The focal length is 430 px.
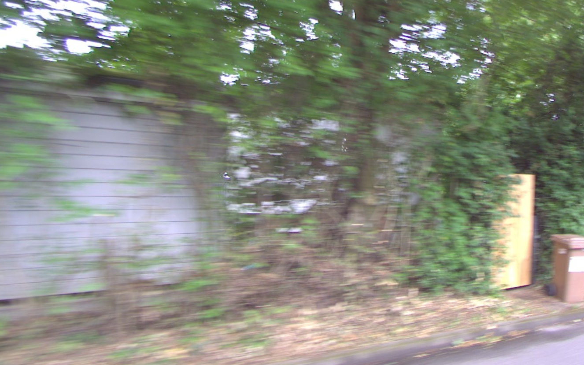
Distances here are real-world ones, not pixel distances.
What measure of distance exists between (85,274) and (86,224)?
0.68 metres

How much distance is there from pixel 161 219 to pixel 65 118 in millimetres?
1316

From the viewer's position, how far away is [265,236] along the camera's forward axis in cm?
454

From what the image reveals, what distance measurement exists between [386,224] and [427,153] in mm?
1221

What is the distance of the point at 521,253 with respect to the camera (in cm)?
652

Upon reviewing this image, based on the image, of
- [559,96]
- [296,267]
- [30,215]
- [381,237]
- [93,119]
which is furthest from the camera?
[559,96]

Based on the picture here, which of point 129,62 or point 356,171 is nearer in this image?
point 129,62

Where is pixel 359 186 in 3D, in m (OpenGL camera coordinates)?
(0.87, -0.05, -5.52)

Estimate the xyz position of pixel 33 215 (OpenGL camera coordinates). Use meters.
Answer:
(-2.45, -0.32, -4.48)

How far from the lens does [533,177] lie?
22.1ft

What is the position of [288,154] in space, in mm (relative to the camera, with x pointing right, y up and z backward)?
(-26, 275, -4568)

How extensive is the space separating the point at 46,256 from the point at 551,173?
21.6ft

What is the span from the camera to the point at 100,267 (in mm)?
3826

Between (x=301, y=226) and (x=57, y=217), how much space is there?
2.22 meters

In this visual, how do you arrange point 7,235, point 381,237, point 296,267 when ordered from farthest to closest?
point 381,237, point 296,267, point 7,235

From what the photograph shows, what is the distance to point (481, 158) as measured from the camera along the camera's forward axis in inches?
215

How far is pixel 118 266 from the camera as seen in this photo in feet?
12.3

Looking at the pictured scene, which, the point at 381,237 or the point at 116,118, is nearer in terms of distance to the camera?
the point at 116,118

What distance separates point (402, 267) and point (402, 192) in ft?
4.53

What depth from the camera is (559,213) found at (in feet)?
20.8

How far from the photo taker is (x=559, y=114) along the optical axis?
6583mm

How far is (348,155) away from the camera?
17.8 feet

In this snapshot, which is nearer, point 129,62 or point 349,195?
point 129,62
